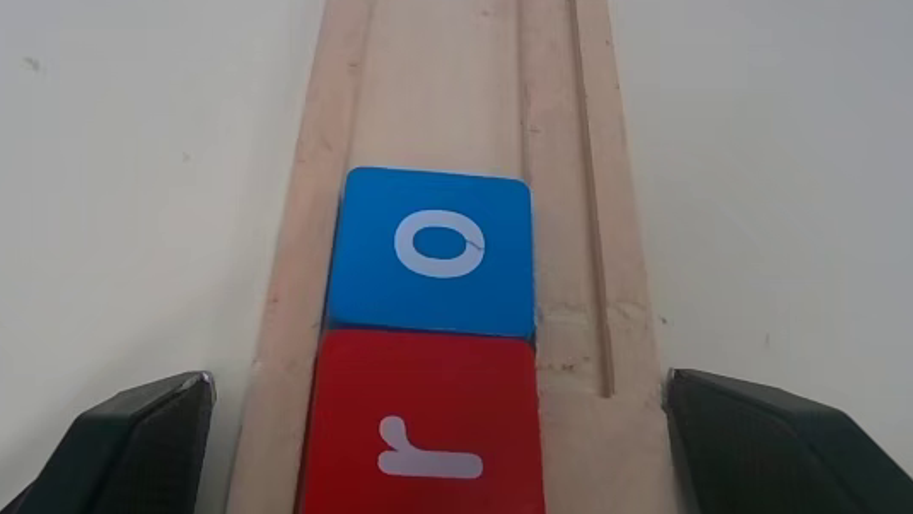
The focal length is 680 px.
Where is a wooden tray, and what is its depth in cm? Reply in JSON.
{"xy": [465, 57], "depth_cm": 14.1}
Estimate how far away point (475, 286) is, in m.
0.100
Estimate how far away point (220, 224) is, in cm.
12.1
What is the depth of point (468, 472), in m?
0.085
